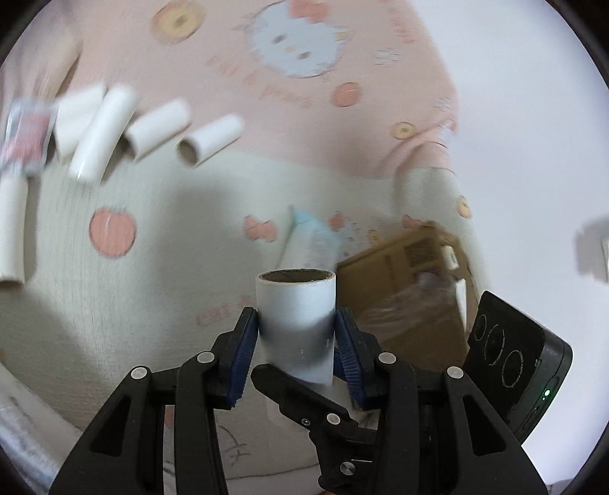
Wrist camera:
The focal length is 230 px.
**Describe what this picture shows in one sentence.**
A black gripper holds a white tube above a pink and cream cartoon-print cloth, with more white tubes, a brown cardboard box and some small packets lying around.

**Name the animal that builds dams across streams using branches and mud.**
The beaver builds dams from branches and mud.

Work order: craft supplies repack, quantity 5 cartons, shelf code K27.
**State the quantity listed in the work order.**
The work order lists a quantity of 5 cartons.

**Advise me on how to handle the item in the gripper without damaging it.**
Grip it gently around its sides, since squeezing a hollow tube too hard could crush it.

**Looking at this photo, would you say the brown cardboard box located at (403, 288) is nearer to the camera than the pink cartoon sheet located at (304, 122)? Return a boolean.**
true

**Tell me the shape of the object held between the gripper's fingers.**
It is a hollow cylinder with an open round end.

